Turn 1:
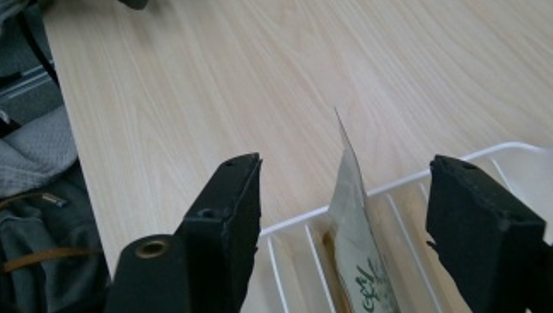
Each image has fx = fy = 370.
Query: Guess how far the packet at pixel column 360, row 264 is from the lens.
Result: The depth of the packet at pixel column 360, row 264 is 185 millimeters.
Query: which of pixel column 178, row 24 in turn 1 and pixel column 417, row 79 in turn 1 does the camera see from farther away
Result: Comparing pixel column 417, row 79 in turn 1 and pixel column 178, row 24 in turn 1, the more distant object is pixel column 178, row 24 in turn 1.
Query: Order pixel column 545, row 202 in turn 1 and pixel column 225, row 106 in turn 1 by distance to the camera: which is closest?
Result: Of pixel column 225, row 106 in turn 1 and pixel column 545, row 202 in turn 1, the one nearer the lens is pixel column 545, row 202 in turn 1.
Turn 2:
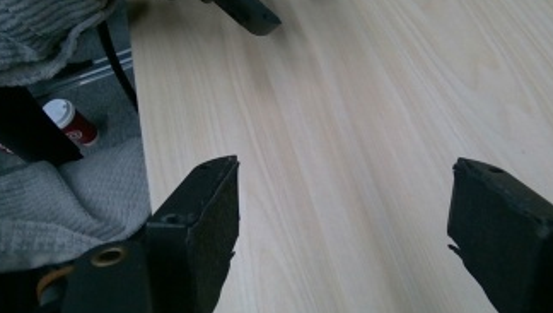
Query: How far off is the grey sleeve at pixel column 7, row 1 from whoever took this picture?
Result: The grey sleeve at pixel column 7, row 1 appears at a camera distance of 265 millimeters.
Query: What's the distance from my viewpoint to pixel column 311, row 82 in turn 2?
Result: Along the camera's viewing axis, pixel column 311, row 82 in turn 2 is 272 millimeters out.
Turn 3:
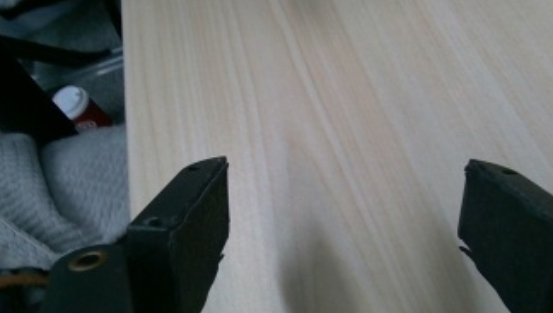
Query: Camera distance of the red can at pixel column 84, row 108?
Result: The red can at pixel column 84, row 108 is at a depth of 973 millimeters.
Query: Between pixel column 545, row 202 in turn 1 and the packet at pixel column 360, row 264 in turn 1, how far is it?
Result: The Euclidean distance from the packet at pixel column 360, row 264 in turn 1 to pixel column 545, row 202 in turn 1 measures 158 millimeters.
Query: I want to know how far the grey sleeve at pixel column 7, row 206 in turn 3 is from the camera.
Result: Along the camera's viewing axis, the grey sleeve at pixel column 7, row 206 in turn 3 is 239 millimeters out.
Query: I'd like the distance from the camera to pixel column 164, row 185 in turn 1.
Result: The distance from the camera to pixel column 164, row 185 in turn 1 is 340 millimeters.
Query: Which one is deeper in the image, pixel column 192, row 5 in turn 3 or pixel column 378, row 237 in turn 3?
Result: Comparing how far pixel column 378, row 237 in turn 3 and pixel column 192, row 5 in turn 3 are from the camera, the farther is pixel column 192, row 5 in turn 3.
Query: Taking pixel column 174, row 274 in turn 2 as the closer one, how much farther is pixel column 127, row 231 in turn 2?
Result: Seen from the camera, pixel column 127, row 231 in turn 2 lies further off than pixel column 174, row 274 in turn 2 by about 279 millimeters.
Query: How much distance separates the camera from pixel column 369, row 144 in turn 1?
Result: Looking through the camera, pixel column 369, row 144 in turn 1 is about 313 millimeters away.
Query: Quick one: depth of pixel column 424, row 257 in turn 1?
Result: The z-distance from the camera to pixel column 424, row 257 in turn 1 is 269 millimeters.
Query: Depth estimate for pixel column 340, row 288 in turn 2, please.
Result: Pixel column 340, row 288 in turn 2 sits 211 millimeters from the camera.
